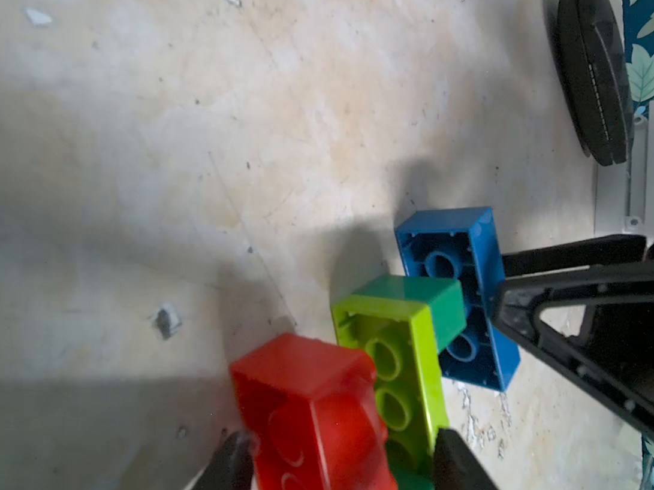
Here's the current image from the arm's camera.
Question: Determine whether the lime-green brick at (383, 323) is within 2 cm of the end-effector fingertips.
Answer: no

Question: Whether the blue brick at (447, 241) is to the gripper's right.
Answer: yes

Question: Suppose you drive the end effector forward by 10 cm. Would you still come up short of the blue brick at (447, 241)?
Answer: no

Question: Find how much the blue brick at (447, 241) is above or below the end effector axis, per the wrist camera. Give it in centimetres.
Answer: Roughly 1.5 cm up.

